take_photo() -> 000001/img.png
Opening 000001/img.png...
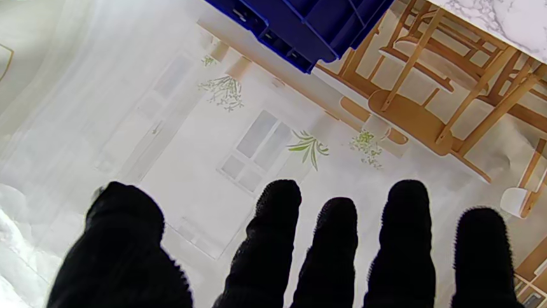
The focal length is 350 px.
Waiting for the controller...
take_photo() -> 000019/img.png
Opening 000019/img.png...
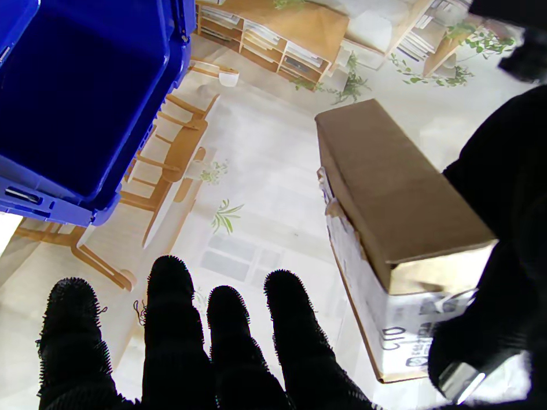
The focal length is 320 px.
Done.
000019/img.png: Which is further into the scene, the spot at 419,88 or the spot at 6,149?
spot at 419,88
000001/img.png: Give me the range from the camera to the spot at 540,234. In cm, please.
56.3
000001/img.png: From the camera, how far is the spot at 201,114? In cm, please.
71.5
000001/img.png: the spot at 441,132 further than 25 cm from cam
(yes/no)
Yes
